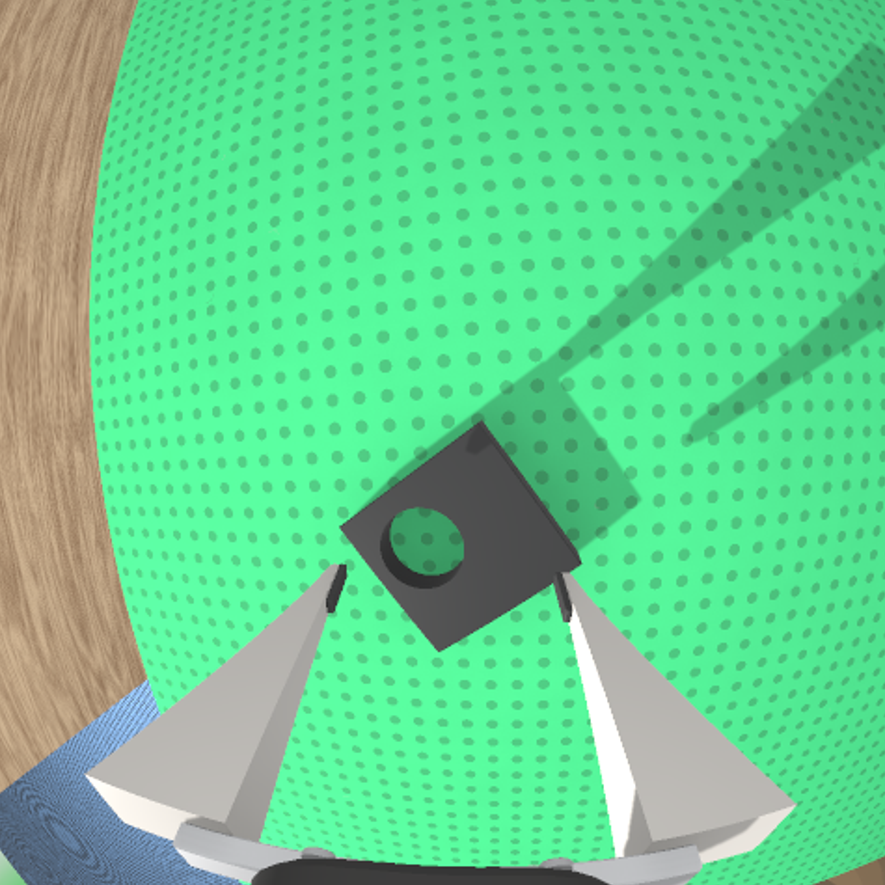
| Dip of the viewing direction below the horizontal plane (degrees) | 79° |
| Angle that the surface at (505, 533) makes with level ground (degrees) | 0° |
